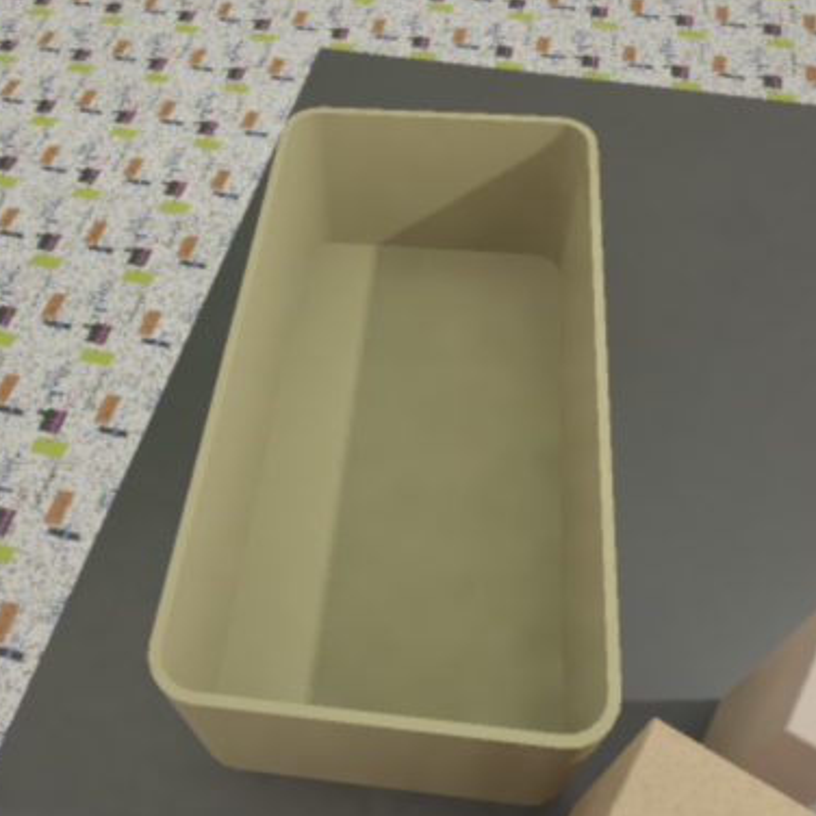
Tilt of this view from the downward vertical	34°
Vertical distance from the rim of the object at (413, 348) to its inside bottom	10.1cm
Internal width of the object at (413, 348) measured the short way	16.0cm
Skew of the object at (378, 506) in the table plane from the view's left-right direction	85°
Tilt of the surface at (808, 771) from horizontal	90°
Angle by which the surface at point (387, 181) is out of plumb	0°
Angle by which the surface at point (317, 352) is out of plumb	90°
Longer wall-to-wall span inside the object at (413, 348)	31.9cm
